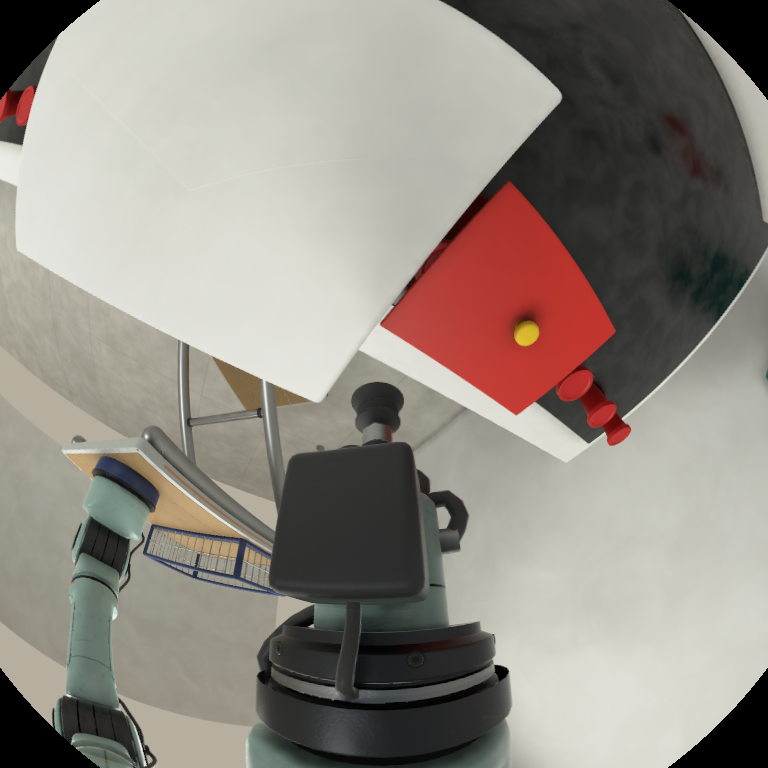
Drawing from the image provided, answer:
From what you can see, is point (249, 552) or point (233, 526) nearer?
point (233, 526)

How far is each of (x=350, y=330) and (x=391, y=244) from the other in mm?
55

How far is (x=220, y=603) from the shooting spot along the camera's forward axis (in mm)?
2620

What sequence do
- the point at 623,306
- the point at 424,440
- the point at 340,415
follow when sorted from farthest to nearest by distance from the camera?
the point at 424,440, the point at 340,415, the point at 623,306

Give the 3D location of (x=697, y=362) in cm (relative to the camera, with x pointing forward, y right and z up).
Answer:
(59.6, 114.6, 7.9)

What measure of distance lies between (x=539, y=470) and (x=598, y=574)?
21.16 inches

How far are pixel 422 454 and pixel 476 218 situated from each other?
1819 mm

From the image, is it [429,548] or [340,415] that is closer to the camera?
[429,548]

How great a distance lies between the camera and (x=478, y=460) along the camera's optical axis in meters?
1.446

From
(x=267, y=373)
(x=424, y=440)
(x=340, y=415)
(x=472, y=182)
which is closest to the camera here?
(x=472, y=182)

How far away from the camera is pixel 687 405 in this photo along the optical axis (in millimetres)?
603

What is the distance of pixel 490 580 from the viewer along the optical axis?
101.6cm

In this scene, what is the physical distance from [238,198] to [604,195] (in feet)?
1.196

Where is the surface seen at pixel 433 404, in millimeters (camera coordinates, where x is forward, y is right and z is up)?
(1687, 294, -122)

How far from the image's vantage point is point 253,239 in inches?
4.82

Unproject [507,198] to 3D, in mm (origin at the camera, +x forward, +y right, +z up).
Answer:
(177, 96, 144)

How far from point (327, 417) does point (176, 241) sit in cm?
166.9

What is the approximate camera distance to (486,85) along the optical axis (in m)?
0.072

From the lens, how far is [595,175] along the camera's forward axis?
0.198 m

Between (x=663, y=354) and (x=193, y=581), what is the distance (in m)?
4.668

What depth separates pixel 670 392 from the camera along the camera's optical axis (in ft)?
2.236

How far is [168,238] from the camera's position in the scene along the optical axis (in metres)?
0.114

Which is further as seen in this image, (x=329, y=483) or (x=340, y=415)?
(x=340, y=415)
